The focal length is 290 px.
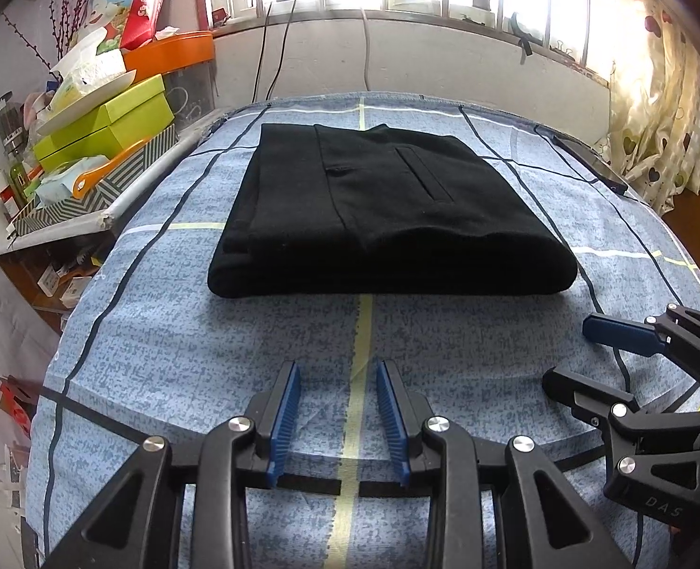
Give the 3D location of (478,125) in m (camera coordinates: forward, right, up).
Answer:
(0.369, 0.201, 0.247)

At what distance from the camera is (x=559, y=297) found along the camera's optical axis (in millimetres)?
151

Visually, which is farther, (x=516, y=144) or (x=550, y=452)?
(x=516, y=144)

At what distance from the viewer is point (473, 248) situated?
13.5 centimetres

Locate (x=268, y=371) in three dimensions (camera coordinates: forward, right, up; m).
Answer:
(0.122, -0.036, -0.039)

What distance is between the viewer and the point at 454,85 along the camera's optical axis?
53.7cm

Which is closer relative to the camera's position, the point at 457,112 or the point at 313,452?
the point at 313,452

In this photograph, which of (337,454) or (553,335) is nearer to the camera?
(337,454)

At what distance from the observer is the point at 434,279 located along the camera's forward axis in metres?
0.147

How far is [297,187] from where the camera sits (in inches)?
7.14

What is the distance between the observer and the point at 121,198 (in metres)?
0.281

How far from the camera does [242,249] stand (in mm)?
142

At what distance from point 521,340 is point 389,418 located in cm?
8.9

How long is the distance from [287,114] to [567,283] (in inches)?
16.68

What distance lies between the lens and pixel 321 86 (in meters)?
0.561

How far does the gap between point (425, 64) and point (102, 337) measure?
731mm

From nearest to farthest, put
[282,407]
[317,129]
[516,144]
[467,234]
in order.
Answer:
1. [282,407]
2. [467,234]
3. [317,129]
4. [516,144]

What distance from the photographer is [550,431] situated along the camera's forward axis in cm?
9.9

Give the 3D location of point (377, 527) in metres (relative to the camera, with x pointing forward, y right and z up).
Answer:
(0.077, 0.011, -0.087)

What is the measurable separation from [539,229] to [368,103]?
362 mm

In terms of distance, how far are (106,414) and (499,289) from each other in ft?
0.719

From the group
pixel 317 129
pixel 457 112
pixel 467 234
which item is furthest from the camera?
pixel 457 112

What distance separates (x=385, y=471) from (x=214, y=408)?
76mm
